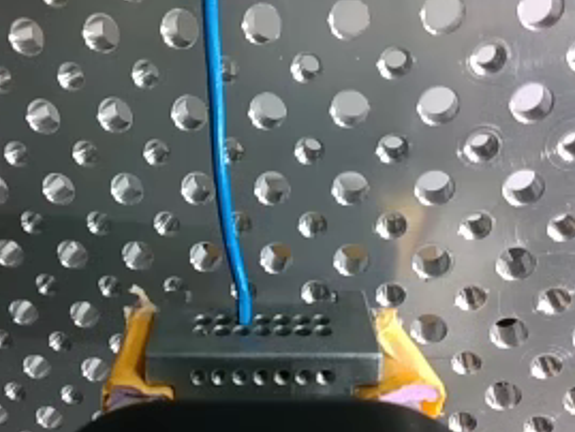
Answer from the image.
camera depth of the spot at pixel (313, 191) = 6 in
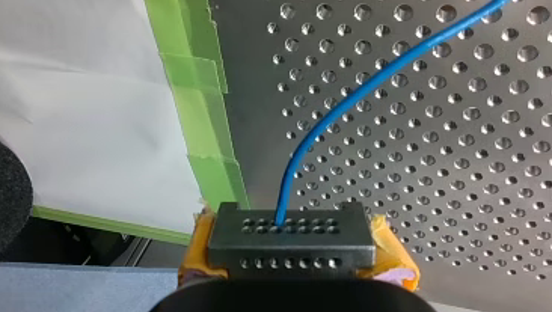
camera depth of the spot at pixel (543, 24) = 8 in
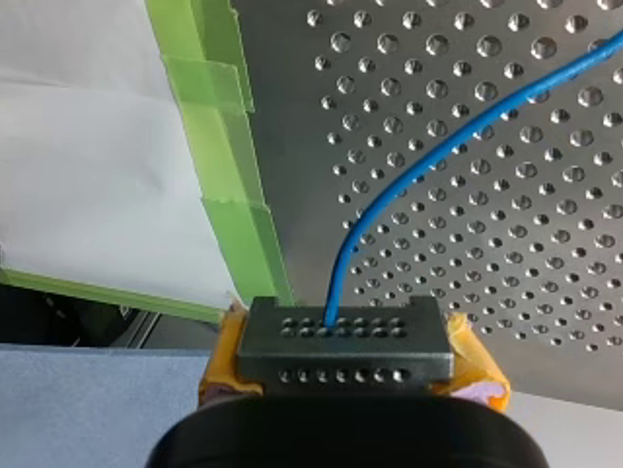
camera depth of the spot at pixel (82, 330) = 37 in
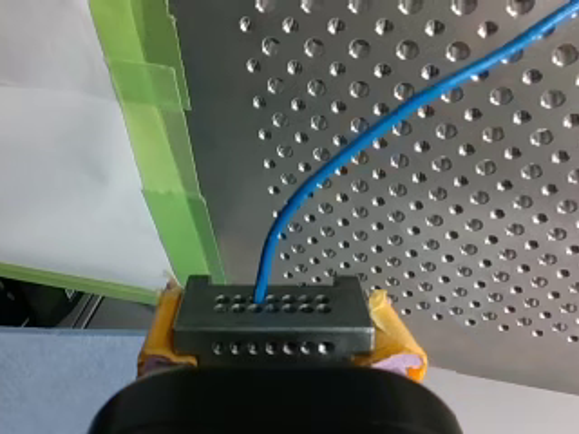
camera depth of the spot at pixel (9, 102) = 13 in
